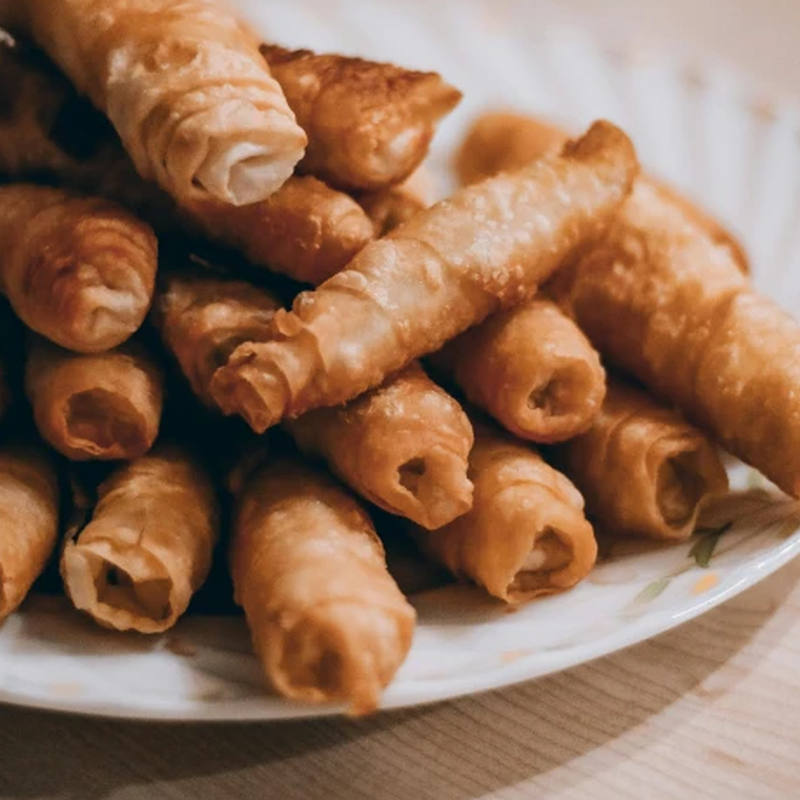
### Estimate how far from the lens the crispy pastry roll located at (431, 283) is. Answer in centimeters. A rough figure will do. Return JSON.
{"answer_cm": 39}

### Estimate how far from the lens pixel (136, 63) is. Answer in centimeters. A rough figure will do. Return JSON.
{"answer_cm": 39}

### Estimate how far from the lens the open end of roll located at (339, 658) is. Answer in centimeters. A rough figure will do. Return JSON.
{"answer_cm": 36}

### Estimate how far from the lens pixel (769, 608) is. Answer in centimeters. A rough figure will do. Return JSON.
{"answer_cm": 42}

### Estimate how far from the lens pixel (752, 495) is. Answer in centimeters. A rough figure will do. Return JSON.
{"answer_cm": 41}

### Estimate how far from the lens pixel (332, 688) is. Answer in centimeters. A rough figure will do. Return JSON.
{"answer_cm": 36}

